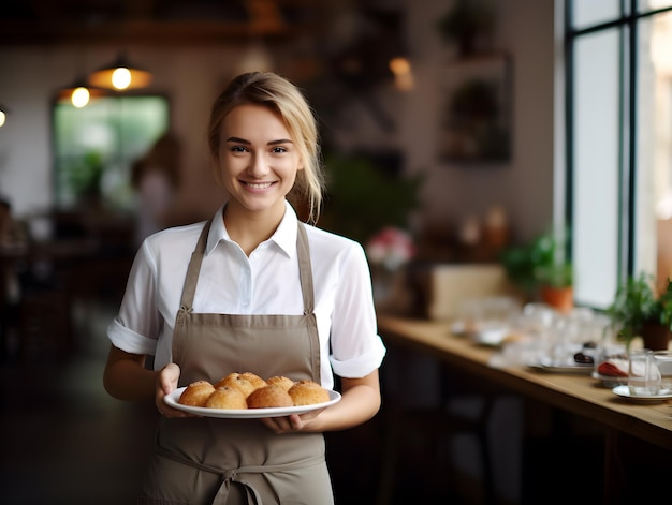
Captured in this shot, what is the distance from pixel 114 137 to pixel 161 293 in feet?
24.6

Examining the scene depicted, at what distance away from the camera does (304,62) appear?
7754 mm

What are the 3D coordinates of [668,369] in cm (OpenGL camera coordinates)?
(87, -31, -242)

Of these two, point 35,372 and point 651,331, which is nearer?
point 651,331

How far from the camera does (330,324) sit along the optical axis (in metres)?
1.89

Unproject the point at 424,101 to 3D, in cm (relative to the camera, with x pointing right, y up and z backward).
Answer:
(55, 94, -576)

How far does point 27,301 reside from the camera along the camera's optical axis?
17.5ft

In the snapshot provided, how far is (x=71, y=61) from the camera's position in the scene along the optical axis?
8094 mm

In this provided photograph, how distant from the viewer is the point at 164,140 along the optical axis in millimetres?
9047

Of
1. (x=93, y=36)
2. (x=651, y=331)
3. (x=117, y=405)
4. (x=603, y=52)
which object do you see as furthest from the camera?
(x=93, y=36)

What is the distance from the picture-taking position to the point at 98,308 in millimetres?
6609

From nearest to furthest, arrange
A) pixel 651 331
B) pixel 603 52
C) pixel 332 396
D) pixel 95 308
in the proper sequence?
pixel 332 396
pixel 651 331
pixel 603 52
pixel 95 308

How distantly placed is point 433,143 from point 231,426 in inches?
160

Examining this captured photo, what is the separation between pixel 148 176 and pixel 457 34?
4.50 metres

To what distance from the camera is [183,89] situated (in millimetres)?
9164

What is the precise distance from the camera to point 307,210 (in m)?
2.13

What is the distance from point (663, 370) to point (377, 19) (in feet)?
13.8

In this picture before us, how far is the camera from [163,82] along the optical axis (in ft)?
30.0

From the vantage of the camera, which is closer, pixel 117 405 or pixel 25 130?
pixel 117 405

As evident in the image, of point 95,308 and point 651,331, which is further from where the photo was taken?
point 95,308

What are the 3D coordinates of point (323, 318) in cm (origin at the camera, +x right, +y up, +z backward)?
(-2, -13, -185)

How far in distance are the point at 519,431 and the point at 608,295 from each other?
706mm

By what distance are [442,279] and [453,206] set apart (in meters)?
1.35
